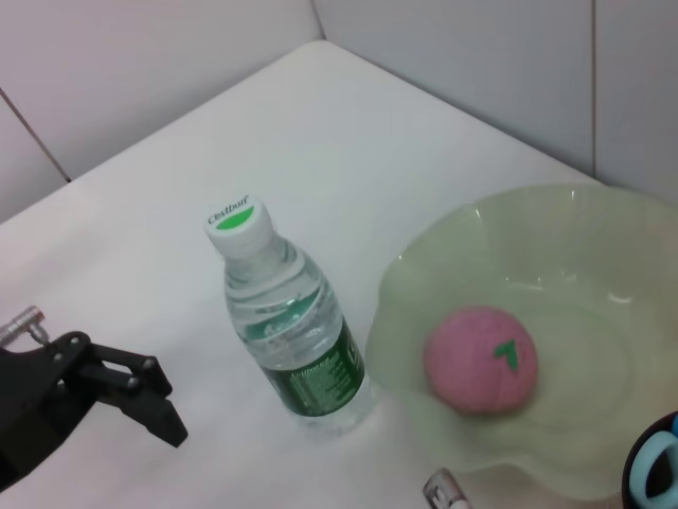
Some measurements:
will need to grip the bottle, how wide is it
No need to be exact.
2 inches
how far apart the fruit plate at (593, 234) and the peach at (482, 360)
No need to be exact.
5 inches
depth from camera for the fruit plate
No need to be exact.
17 inches
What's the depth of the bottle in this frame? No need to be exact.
13 inches
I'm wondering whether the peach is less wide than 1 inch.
Nope
